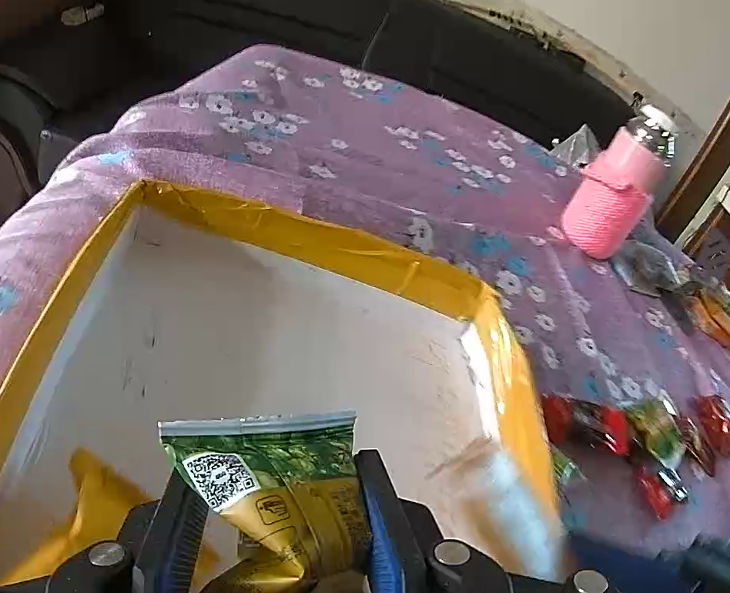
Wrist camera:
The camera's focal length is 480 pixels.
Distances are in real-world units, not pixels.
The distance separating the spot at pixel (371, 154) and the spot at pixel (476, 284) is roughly 22 cm.
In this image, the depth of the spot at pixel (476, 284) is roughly 28 cm.
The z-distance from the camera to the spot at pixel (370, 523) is 9 cm.
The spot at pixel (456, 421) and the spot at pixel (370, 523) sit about 17 cm from each other.
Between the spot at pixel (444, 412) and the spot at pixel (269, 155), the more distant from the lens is the spot at pixel (269, 155).
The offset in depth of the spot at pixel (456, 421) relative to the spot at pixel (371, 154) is -20 cm.
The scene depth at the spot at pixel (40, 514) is 13 cm.
